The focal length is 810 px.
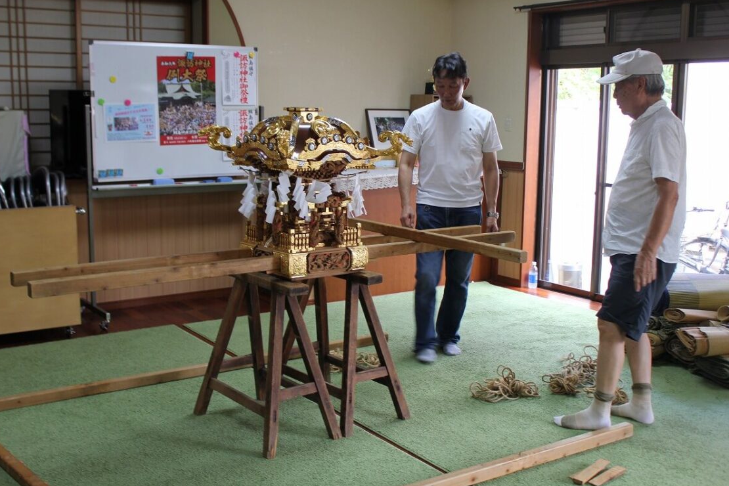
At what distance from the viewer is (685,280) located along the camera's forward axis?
15.1 feet

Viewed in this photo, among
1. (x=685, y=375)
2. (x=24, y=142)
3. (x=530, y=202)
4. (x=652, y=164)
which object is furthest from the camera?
(x=530, y=202)

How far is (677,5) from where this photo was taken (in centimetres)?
536

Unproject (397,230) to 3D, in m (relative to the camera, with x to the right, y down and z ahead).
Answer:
(0.14, -0.06, 3.58)

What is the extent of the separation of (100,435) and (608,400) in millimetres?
2061

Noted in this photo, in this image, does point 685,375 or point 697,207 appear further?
point 697,207

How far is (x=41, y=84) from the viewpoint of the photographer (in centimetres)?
529

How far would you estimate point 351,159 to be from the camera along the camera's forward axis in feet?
10.7

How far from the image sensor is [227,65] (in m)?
5.47

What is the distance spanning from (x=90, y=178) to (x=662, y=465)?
3.68m

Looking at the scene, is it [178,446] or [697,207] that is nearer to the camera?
[178,446]

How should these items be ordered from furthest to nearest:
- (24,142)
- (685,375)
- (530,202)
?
(530,202), (24,142), (685,375)

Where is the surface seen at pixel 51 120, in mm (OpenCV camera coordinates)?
(-1994, -781, 5154)

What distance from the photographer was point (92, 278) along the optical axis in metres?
2.56

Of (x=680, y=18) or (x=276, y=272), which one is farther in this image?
(x=680, y=18)

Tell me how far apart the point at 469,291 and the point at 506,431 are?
2.69m

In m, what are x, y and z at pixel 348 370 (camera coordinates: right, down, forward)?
(-0.06, 0.51, 3.26)

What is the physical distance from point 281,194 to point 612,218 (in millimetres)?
1319

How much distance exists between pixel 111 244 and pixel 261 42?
71.2 inches

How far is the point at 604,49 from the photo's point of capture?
580 centimetres

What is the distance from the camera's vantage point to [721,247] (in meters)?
5.43

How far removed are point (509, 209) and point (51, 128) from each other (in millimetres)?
3468

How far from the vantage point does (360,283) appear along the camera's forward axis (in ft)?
10.7
